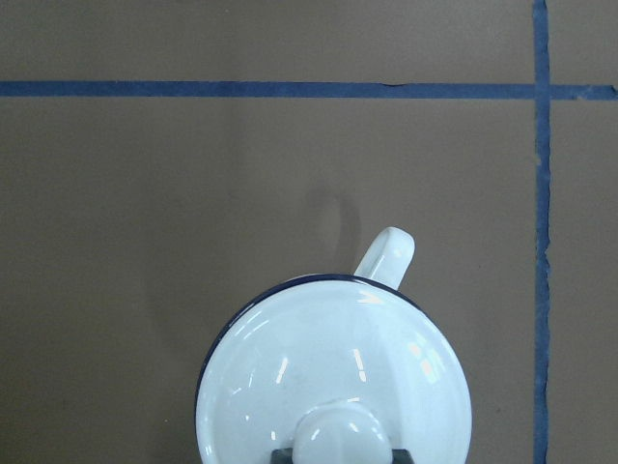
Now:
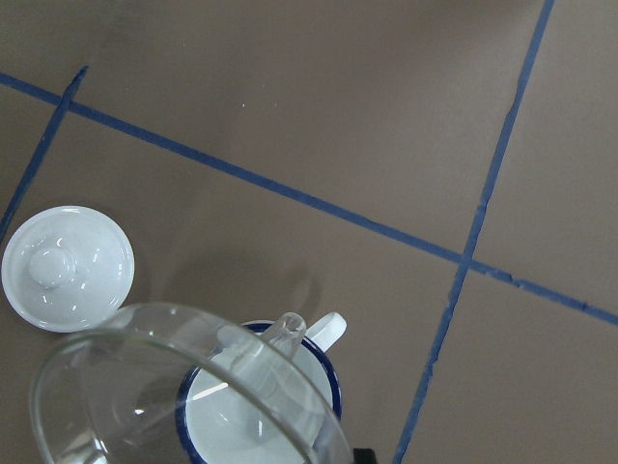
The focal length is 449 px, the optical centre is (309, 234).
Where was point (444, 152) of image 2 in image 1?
out of view
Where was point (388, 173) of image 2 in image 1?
[389, 8]
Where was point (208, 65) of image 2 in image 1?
out of view
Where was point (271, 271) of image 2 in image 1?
[278, 207]
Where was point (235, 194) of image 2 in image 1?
[187, 122]
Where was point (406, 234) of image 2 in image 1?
[445, 85]
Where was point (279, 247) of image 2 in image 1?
[277, 172]
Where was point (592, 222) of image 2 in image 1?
out of view
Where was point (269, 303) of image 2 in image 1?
[292, 251]
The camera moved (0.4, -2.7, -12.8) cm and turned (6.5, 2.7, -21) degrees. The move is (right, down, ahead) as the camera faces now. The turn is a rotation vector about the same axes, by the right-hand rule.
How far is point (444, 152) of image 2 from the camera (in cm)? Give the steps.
Same point in image 1: out of view, so can't triangulate
Depth by eye: about 43.3 cm
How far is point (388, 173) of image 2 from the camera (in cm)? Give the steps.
Same point in image 1: (389, 8)
Lens distortion: small
Without the rotation = (389, 8) rotated by (-6.5, -2.7, 21) degrees = (427, 106)
Shift in y = 106 - 173 = -67 px
Pixels from centre = 106 - 234 = -128 px
Depth = (focal length * move down - pixels from centre * move ahead) / shift = (449 * (-2.7) - (-128) * (-12.8)) / (-67) = (-1212.3 - 1638.4) / (-67) = -2850.7 / (-67) = 42.5 cm
